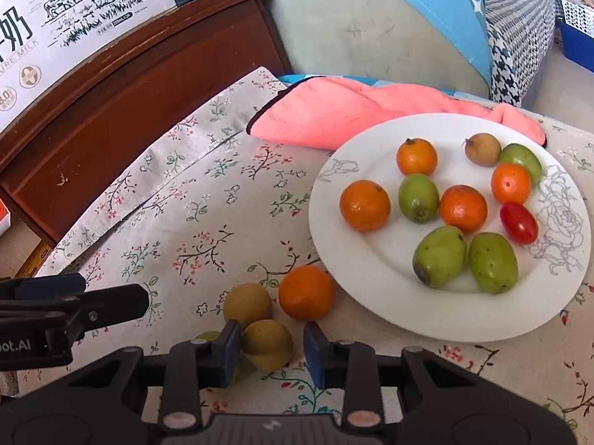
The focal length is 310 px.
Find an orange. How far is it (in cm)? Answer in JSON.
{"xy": [307, 290], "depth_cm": 16.8}
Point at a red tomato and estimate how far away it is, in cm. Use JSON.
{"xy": [519, 223], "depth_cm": 14.1}
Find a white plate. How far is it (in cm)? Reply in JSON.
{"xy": [370, 265], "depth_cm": 17.5}
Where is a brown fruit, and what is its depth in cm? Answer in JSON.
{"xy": [482, 147], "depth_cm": 18.1}
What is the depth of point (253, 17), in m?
0.367
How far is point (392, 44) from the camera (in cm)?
30.4
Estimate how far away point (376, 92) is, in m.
0.272
